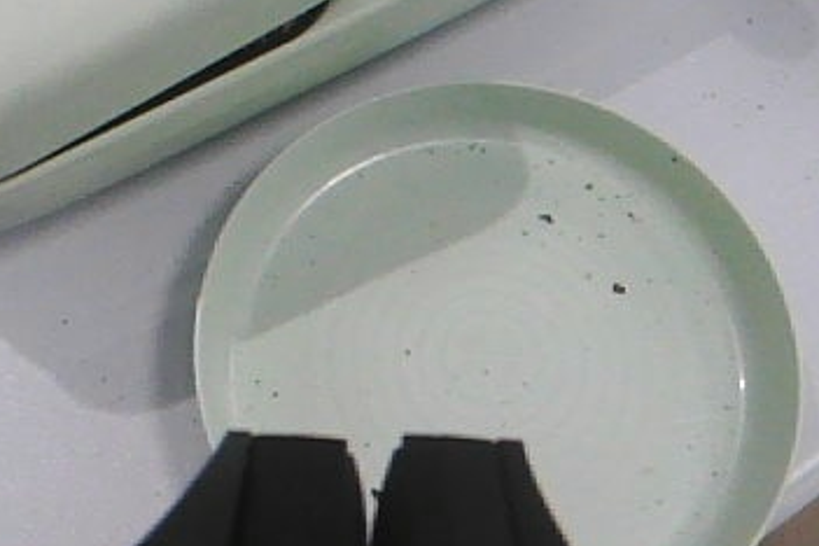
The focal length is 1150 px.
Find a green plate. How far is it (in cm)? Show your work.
Position in the image: (491, 262)
Edges: (243, 197), (790, 452)
Size in pixels = sqrt((790 - 243)^2 + (452 - 197)^2) = 604 px
True size ≈ 18.4 cm
Depth = focal length * true size / size in pixels = 1150 * 18.4 / 604 = 35.0 cm
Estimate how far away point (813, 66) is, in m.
0.425
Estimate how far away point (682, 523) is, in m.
0.346
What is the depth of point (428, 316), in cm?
36.8
